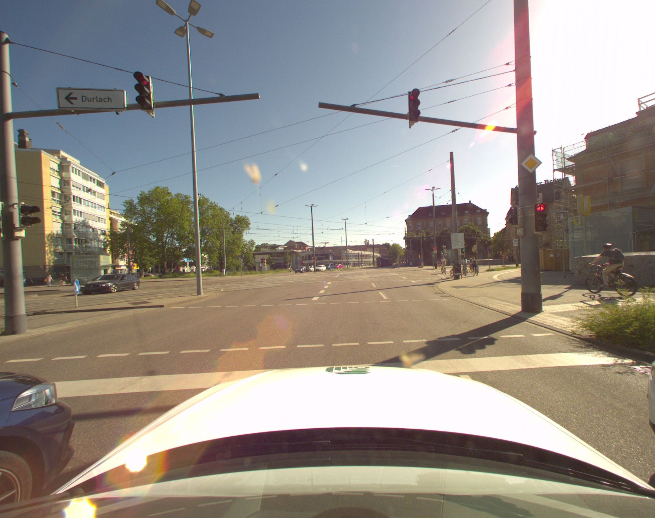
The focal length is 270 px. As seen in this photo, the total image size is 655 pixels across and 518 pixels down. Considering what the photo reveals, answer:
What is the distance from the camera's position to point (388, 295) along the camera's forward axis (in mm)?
13277

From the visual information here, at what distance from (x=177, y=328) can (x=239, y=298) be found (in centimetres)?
649

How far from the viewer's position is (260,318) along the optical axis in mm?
8042

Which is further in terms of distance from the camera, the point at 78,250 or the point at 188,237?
the point at 188,237

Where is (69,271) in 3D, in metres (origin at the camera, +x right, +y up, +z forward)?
(-36.03, -1.78, 40.16)

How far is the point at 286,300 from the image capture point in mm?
12377

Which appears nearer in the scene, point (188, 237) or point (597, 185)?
point (597, 185)

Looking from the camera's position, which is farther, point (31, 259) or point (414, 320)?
point (31, 259)

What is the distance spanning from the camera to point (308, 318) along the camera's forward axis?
791cm

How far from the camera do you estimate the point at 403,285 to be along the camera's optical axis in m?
18.0

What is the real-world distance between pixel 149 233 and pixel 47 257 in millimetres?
15482

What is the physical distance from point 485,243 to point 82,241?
314 ft

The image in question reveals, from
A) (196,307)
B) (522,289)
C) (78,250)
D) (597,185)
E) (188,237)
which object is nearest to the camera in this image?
(522,289)

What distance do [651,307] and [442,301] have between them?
258 inches

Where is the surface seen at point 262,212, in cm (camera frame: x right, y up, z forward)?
(-482, 341, 2063)

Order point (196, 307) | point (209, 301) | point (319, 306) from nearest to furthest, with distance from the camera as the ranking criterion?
point (319, 306)
point (196, 307)
point (209, 301)

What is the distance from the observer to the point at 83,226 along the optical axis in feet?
188

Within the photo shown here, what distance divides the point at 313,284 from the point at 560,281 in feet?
50.7

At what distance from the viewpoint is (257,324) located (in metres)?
7.30

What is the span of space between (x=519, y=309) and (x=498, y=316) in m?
1.26

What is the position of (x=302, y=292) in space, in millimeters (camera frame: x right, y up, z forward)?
(-1385, -1932, 15661)

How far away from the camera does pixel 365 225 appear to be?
28703mm

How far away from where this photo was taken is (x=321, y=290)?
16549 mm
